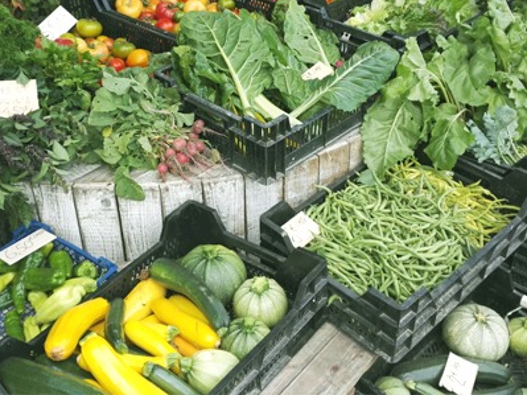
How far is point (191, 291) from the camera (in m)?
2.295
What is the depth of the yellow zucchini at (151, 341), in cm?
217.4
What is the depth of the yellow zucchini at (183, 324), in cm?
225.4
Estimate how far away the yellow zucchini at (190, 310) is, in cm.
235.5
